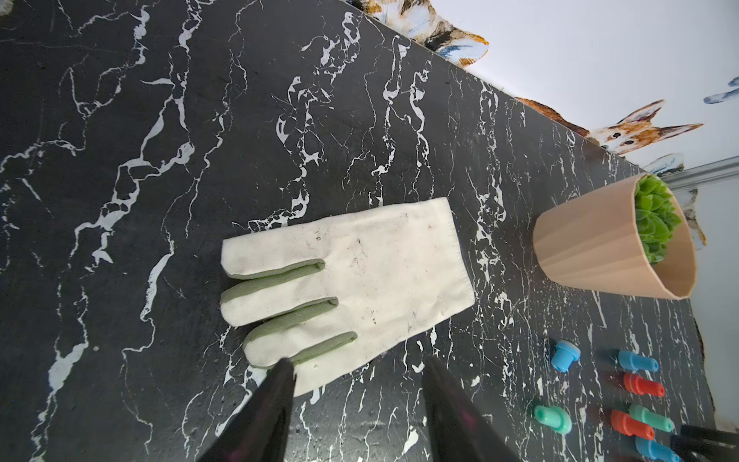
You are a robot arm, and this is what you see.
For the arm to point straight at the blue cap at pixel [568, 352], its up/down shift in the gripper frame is 8.2 inches down.
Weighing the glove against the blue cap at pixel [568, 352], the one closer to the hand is the glove.
